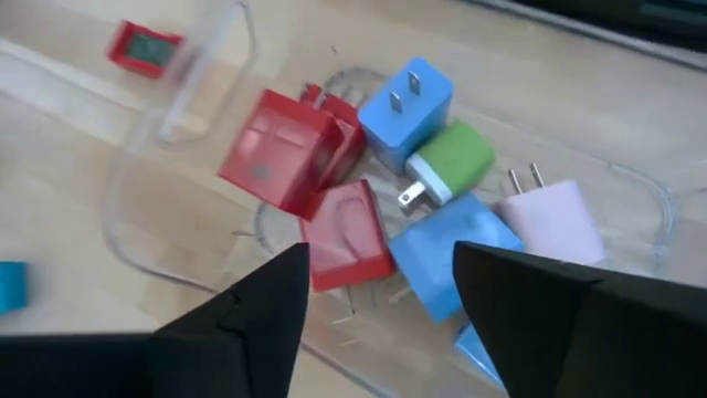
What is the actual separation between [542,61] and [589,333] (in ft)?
0.74

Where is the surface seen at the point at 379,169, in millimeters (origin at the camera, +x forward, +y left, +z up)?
(235, -18, 18)

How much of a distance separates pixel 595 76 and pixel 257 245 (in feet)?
0.80

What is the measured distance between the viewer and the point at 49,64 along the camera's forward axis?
0.31 m

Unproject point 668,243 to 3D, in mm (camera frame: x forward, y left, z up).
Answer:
(199, -177, -26)

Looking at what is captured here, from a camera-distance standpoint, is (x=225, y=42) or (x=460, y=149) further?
(x=225, y=42)

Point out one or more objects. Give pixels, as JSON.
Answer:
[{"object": "clear plastic tray", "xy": [176, 105]}]

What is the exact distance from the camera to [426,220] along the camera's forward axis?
195mm

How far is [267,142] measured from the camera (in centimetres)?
19.2

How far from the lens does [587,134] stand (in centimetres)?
21.8

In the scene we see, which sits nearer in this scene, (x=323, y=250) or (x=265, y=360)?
(x=265, y=360)

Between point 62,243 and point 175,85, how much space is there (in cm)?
14.7

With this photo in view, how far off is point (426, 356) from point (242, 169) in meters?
0.15

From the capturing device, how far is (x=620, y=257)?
0.663 ft

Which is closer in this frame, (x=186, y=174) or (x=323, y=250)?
(x=323, y=250)

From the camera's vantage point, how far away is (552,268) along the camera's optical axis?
7.5 centimetres

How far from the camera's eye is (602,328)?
5.2 cm

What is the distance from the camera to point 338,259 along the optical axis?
0.19m
